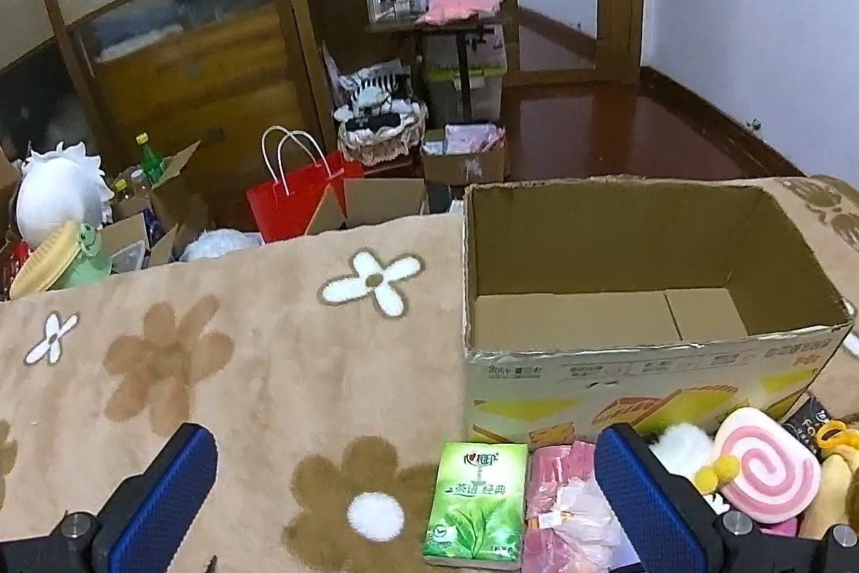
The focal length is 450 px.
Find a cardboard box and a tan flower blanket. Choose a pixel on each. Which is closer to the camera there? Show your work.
Cardboard box: at (442, 168), depth ≈ 121.7 cm
Tan flower blanket: at (317, 356), depth ≈ 35.2 cm
Depths: 35.2 < 121.7
Closer: tan flower blanket
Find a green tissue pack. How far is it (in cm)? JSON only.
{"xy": [479, 501], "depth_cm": 22.7}
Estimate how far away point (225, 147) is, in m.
1.309
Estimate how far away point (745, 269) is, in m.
0.288
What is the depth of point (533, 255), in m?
0.329
